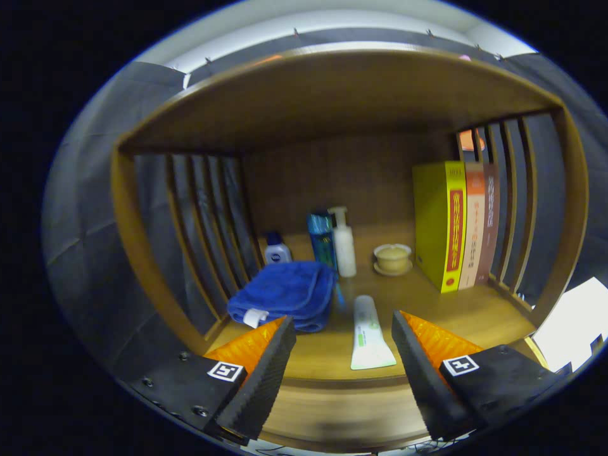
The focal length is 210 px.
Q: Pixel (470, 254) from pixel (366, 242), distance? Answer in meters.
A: 0.268 m.
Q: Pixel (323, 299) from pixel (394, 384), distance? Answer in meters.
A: 0.208 m.
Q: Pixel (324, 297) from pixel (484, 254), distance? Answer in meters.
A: 0.356 m.
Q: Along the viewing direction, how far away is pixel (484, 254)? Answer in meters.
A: 0.315 m.
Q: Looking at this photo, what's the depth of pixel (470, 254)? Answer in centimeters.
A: 32.1 cm.
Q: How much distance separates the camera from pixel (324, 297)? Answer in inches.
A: 13.8 in.
